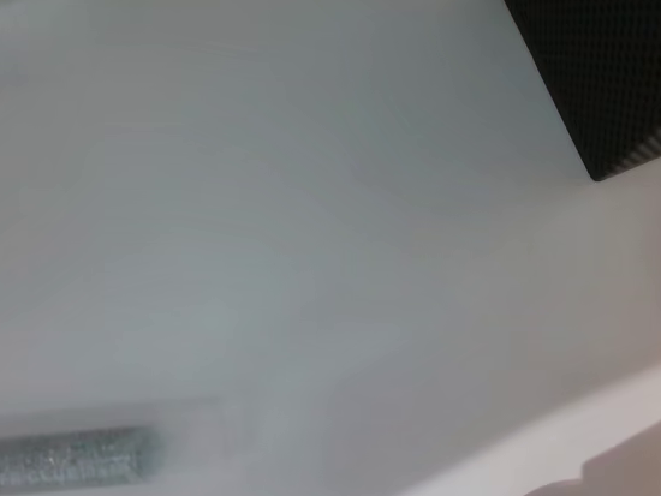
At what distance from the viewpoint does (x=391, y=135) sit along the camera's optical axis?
0.21 m

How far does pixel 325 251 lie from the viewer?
20.2 centimetres

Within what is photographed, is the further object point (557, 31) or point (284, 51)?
point (284, 51)

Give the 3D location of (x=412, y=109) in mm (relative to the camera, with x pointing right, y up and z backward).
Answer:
(24, 40, -209)

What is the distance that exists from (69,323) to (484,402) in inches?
4.49

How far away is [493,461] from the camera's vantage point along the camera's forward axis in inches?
7.50

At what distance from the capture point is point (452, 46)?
212mm

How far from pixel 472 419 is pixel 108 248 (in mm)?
110

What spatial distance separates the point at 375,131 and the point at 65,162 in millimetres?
89

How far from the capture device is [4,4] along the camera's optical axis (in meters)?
0.22

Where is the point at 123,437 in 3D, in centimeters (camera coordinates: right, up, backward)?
(-5.3, -4.8, -18.9)

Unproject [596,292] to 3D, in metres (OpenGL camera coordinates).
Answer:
(0.072, -0.012, -0.198)

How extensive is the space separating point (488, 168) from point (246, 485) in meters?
0.11

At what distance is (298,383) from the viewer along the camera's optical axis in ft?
0.64

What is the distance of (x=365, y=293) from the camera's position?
20.0 cm

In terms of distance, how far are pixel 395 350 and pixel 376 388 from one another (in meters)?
0.01

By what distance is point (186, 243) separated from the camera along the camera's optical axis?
0.20 meters

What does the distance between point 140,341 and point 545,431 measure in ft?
0.36

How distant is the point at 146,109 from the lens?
0.21 meters
